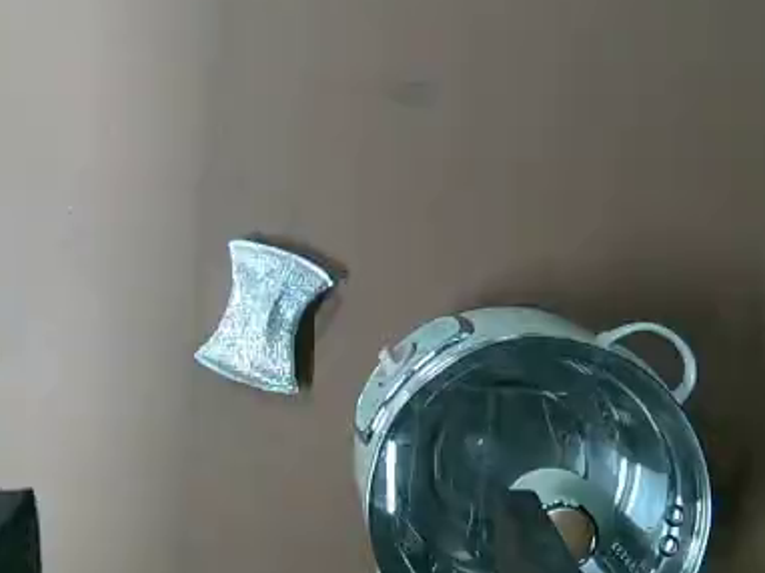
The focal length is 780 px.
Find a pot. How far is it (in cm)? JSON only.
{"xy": [489, 401], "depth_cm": 64.8}
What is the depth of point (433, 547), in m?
0.623
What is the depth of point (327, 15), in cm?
67.4
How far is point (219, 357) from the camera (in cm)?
67.4
